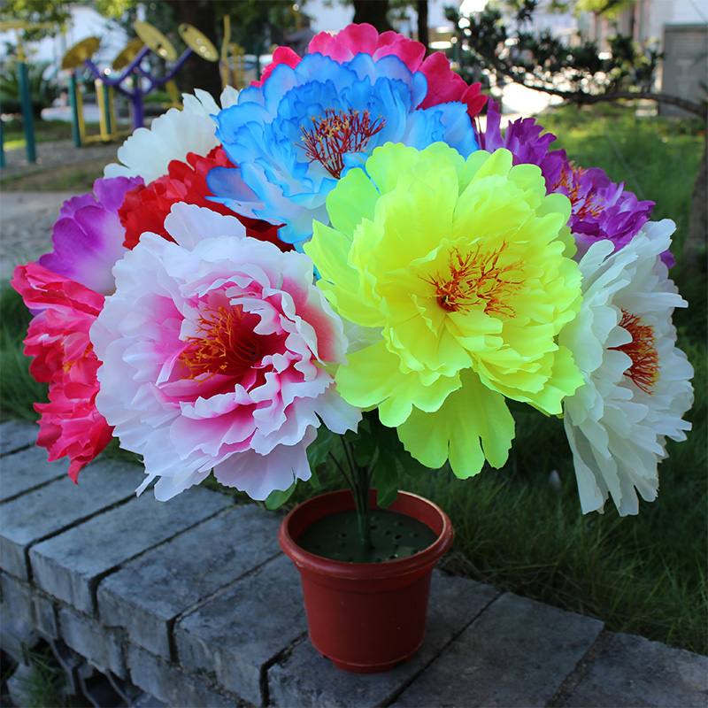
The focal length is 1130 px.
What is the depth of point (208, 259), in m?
0.642
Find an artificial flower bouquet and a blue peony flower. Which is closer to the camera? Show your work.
Artificial flower bouquet: pixel (352, 290), depth ≈ 62.9 cm
Blue peony flower: pixel (321, 134), depth ≈ 71.1 cm
Comparison: 62.9 < 71.1
Closer to the camera: artificial flower bouquet
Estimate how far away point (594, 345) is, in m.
0.624
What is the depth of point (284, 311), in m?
0.631
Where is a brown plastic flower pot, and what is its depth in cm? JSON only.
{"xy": [365, 591], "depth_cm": 95.4}
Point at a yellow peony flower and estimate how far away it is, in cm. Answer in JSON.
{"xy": [450, 295], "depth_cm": 64.8}
